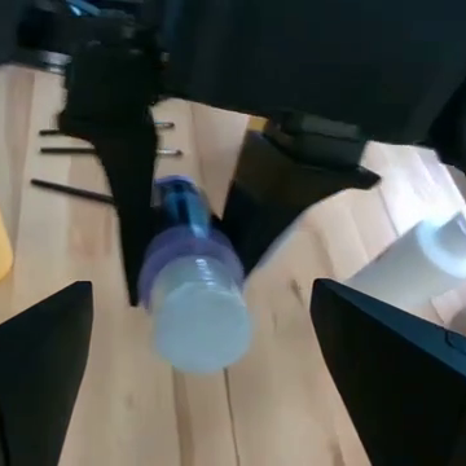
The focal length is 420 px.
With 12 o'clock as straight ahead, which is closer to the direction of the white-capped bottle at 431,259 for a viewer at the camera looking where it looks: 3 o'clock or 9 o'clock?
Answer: 3 o'clock.
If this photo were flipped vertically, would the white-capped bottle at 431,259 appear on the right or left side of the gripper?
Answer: Right.
